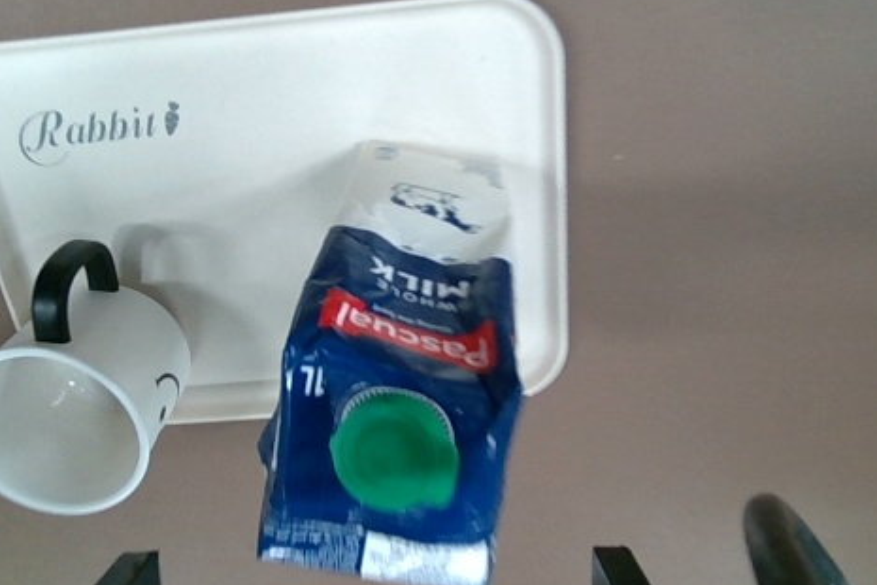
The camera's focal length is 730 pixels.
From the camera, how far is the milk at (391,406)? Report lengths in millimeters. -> Somewhere near 202 mm.
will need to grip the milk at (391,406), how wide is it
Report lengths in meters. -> 0.074 m
